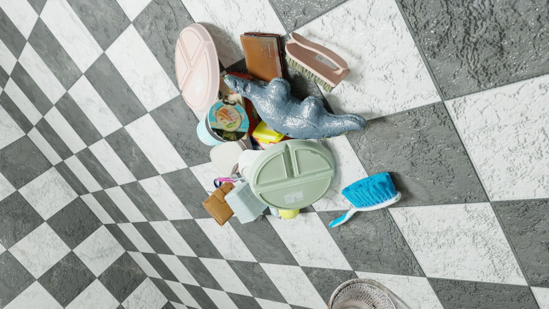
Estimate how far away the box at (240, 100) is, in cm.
105.3
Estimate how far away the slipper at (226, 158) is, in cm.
122.5
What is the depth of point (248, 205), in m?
1.274
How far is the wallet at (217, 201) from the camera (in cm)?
135.9
